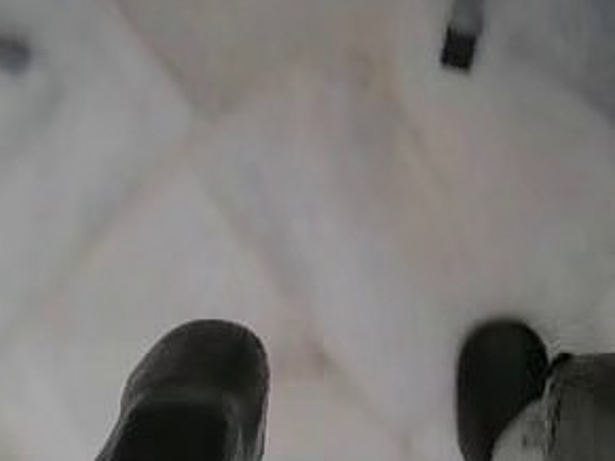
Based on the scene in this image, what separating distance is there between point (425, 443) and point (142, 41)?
1.251ft

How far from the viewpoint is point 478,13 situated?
621mm

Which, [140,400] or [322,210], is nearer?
[140,400]

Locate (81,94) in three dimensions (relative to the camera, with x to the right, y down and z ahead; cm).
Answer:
(-18.0, -10.8, 69.3)

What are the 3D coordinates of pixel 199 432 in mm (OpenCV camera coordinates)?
(-9, 17, 71)

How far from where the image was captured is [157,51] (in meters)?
0.684

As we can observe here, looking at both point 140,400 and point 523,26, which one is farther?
point 523,26

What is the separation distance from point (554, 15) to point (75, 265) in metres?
0.417

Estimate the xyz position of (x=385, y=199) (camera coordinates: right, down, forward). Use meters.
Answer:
(0.059, -0.023, 0.655)

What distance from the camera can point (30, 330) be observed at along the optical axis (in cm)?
69.5

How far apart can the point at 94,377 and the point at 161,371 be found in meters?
0.632

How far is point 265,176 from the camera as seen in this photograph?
669mm

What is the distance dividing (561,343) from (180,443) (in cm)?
60.1

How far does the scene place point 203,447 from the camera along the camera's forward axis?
0.227 ft

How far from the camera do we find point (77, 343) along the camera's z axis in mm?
689

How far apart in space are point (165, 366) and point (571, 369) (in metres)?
0.046

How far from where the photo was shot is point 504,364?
0.603m

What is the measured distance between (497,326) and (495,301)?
0.070 ft

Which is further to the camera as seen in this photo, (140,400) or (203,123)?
(203,123)

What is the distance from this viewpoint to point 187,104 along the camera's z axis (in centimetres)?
67.9

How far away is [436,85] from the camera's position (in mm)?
651
